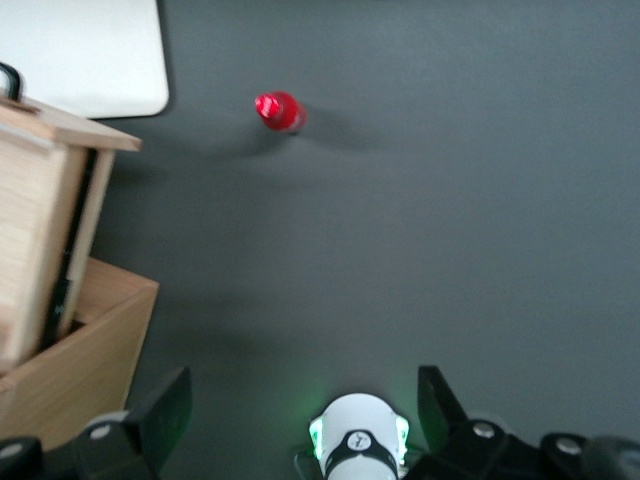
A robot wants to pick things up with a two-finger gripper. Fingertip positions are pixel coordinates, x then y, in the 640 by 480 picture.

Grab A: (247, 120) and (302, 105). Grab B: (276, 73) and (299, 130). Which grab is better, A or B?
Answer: A

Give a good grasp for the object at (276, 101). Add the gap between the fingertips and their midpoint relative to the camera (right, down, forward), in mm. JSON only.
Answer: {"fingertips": [[251, 123], [298, 99]], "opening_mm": 66, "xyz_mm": [-61, -158, 473]}

